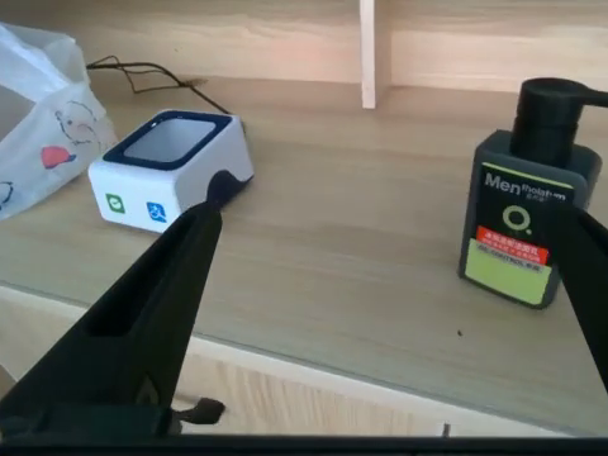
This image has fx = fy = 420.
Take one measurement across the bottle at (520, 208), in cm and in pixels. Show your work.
True size ≈ 13.9 cm
Edge pixels: (491, 290), (566, 80)
Apparent size = √((566 − 491)² + (290 − 80)²) = 223 px
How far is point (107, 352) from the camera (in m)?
0.07
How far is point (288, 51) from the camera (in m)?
0.68
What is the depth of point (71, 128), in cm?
44.7
